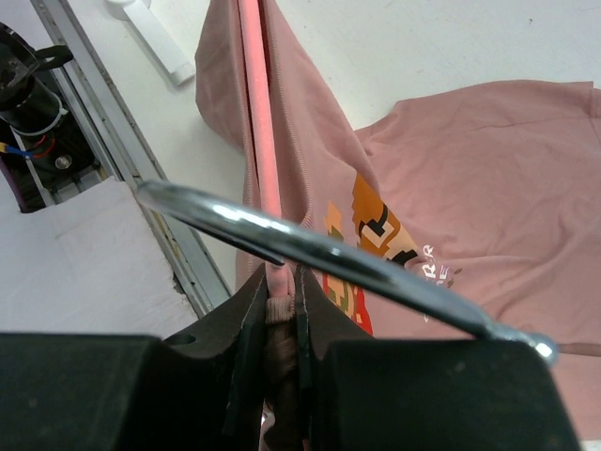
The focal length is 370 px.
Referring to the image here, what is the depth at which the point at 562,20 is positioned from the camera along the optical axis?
498mm

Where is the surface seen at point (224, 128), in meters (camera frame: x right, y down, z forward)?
(-0.089, -0.120, 0.428)

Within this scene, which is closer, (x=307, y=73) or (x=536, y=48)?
(x=307, y=73)

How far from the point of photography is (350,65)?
1.598 ft

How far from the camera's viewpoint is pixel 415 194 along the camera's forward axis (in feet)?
1.397

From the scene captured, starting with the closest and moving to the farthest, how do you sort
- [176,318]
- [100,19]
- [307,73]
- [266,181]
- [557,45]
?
[266,181] → [307,73] → [176,318] → [557,45] → [100,19]

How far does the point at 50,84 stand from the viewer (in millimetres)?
483

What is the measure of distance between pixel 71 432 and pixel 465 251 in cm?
42.4

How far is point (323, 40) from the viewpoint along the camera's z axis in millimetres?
501

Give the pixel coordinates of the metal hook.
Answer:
(376, 272)

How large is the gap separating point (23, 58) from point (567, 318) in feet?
2.049

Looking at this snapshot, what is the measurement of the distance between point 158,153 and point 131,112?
2.97 inches

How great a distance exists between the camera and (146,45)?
0.507 meters

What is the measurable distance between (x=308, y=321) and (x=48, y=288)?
0.430m

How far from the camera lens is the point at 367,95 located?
472 millimetres

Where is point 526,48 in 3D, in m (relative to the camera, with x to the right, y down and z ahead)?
(0.301, -0.244, 0.486)

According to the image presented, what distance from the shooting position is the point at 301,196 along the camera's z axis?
0.603 feet

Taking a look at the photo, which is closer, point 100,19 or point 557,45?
point 557,45
